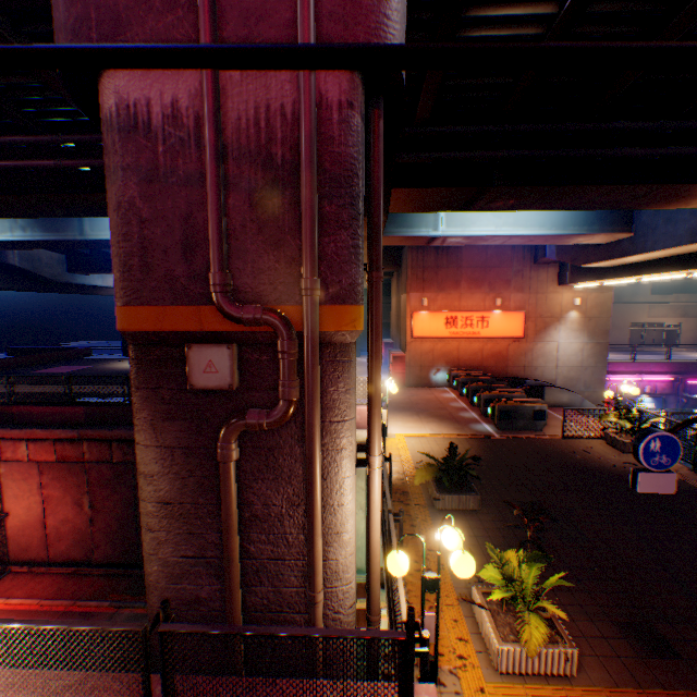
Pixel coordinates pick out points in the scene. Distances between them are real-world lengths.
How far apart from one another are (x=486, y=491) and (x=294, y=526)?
6519 mm

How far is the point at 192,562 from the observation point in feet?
16.0

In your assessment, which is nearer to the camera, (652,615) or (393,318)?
(652,615)

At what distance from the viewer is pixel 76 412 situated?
1449 centimetres

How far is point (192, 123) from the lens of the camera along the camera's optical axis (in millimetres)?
4156

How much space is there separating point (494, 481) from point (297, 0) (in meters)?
10.8

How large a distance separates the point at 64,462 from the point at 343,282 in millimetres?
16600

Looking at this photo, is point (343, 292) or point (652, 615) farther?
point (652, 615)

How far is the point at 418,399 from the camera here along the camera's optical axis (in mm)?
18922

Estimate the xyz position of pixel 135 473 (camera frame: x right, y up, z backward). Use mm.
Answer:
(-8868, -5194, -14516)

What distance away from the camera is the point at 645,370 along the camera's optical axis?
2544 cm

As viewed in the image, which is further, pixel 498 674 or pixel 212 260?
pixel 498 674

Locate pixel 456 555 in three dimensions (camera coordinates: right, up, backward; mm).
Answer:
(1266, -2423, -4070)

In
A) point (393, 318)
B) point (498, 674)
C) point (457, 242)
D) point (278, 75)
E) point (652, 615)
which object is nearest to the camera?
point (278, 75)

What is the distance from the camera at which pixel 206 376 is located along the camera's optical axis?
438 cm

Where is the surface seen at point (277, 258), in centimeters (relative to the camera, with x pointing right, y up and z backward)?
(-88, 111, -430)

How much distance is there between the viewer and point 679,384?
24594 millimetres

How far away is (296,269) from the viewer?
4.30m

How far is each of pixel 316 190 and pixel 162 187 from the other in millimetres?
1926

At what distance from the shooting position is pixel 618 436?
11.9 m

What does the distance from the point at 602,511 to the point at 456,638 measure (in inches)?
220

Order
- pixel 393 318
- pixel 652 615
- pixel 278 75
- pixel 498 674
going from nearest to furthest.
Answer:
pixel 278 75 → pixel 498 674 → pixel 652 615 → pixel 393 318

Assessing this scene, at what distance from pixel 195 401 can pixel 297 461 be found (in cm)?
157
